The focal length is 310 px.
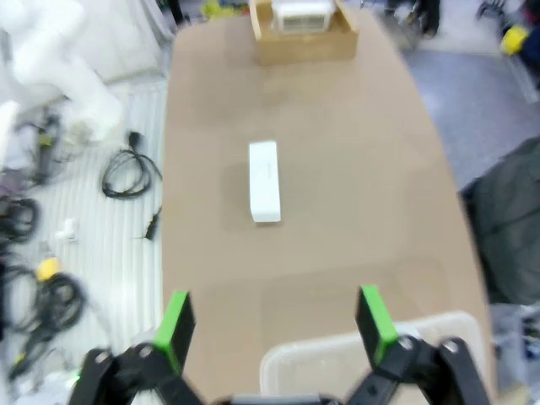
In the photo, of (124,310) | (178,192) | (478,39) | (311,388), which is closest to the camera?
(311,388)

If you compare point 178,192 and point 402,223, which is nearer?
point 402,223

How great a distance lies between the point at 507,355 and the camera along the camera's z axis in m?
1.093

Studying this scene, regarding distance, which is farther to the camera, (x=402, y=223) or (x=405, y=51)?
(x=405, y=51)

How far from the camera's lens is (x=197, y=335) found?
48.9cm

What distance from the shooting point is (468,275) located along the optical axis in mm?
488

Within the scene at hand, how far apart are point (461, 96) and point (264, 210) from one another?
2018 millimetres

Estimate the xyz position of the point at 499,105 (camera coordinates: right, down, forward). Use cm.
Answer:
(170.5, -76.7, 174.5)

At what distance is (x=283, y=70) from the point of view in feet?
2.257

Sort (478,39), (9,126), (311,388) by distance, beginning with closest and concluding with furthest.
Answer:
1. (311,388)
2. (9,126)
3. (478,39)

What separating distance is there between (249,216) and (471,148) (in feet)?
5.646

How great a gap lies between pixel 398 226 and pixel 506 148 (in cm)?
179.0

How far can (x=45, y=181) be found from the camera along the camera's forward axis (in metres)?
0.787

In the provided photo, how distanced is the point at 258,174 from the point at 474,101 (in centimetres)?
205.0

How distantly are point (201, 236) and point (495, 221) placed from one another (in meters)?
0.656

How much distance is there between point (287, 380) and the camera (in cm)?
44.9

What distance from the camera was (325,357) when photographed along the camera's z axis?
46.3 centimetres

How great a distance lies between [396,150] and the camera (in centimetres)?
59.1

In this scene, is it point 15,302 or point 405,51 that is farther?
point 405,51

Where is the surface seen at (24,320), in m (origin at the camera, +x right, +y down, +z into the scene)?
(-0.695, 0.314, 0.627)

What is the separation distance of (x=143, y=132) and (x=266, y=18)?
1.552 feet

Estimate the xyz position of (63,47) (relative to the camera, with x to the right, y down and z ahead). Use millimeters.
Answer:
(-487, -380, 536)

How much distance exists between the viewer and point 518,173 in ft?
1.675
